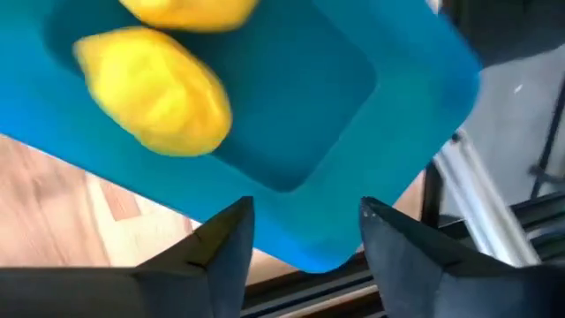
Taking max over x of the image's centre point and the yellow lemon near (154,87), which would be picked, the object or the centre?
the centre
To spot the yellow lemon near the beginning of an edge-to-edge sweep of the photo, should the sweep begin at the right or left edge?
left
